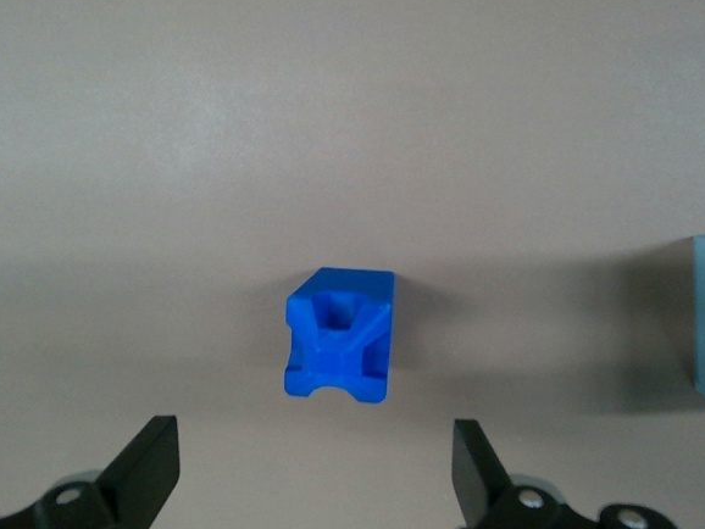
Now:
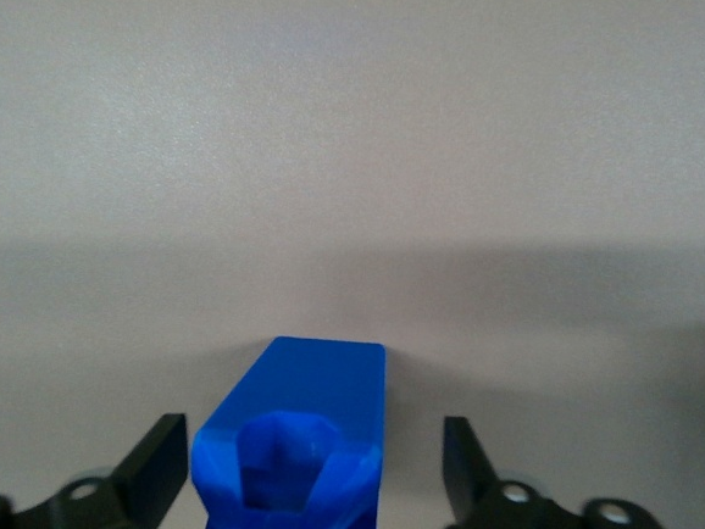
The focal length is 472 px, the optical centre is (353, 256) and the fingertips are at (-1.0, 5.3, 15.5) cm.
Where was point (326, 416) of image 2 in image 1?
[360, 293]
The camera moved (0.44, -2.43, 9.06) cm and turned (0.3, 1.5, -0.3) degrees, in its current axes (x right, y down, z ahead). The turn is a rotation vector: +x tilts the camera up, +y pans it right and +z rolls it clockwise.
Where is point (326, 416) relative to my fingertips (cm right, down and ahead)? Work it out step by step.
Same point in image 1: (360, 293)
Lens distortion: small
Without the rotation = (360, 293) rotated by (-0.3, -1.5, 0.3) degrees = (347, 295)
Disparity in y = 295 - 416 = -121 px
Pixels from centre = 295 - 256 = 39 px
Depth = (focal length * move down - pixels from centre * move ahead) / disparity = (472 * (-2.43) - 39 * 9.06) / (-121) = (-1146.96 - 353.34) / (-121) = -1500.3 / (-121) = 12.4 cm
Right of the camera = (x - centre x) * depth / focal length = (326 - 353) * 12.4 / 472 = -0.7 cm
Down from the camera = (y - centre y) * depth / focal length = (416 - 256) * 12.4 / 472 = 4.2 cm
Offset = (right, down, depth) - fingertips = (-0.7, 4.2, 12.4) - (-1.0, 5.3, 15.5) = (0.3, -1.1, -3.1) cm
Would closing now pinch that exact spot? maybe
